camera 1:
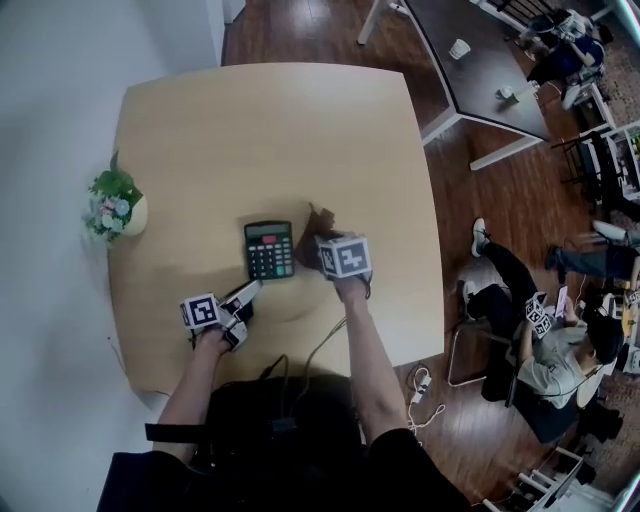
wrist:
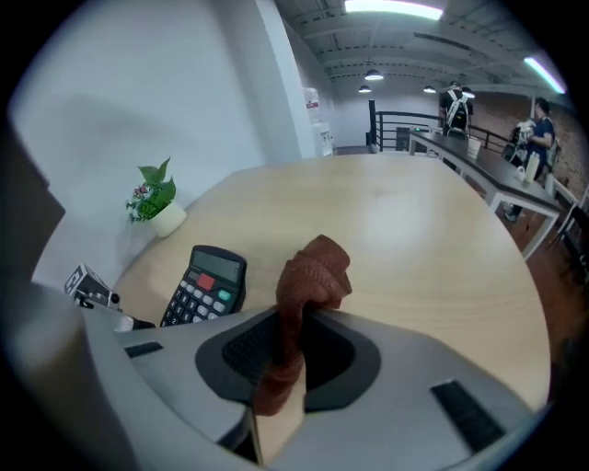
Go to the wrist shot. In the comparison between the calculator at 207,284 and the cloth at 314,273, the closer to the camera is the cloth.
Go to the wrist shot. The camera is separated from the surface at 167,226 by 13.7 inches.
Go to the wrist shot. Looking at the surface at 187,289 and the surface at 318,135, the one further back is the surface at 318,135.
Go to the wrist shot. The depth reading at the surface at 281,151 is 40.8 inches.
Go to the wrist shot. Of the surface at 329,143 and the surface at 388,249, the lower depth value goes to the surface at 388,249.
